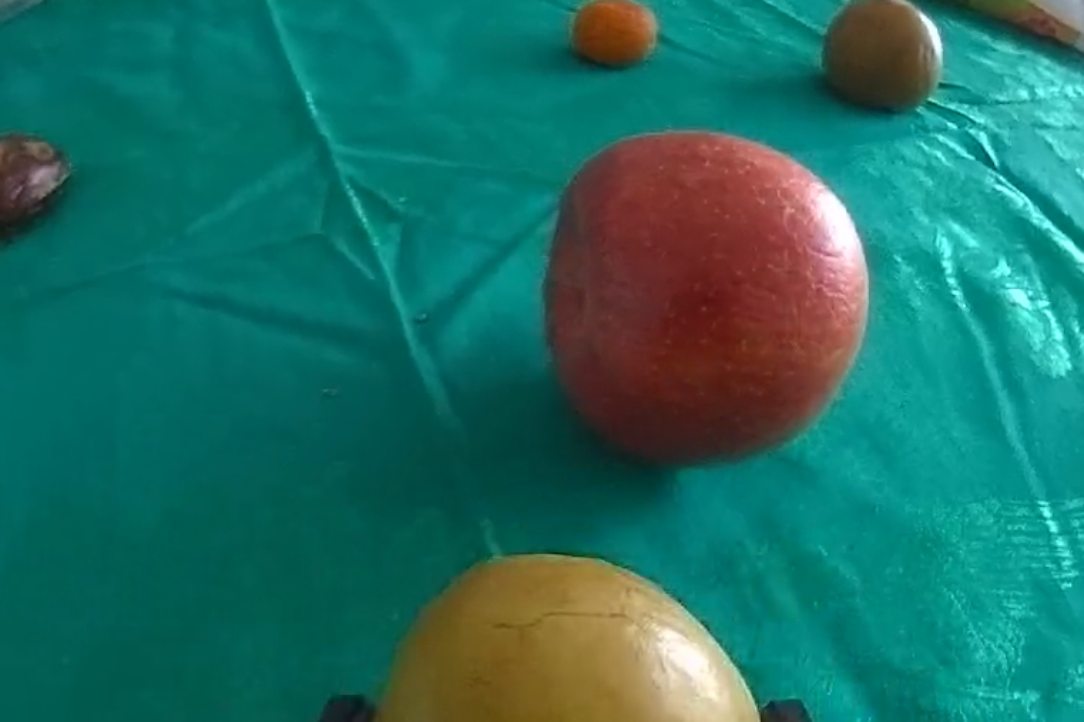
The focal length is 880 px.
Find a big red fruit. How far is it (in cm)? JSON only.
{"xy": [705, 314], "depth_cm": 14.7}
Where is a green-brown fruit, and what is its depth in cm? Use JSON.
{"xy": [881, 50], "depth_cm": 29.1}
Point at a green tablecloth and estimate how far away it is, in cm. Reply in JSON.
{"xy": [4, 477], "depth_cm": 17.0}
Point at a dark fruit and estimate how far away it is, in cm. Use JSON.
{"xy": [0, 192], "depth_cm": 20.9}
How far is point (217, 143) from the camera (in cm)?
25.6
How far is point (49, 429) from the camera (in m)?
0.179
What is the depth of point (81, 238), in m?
0.221
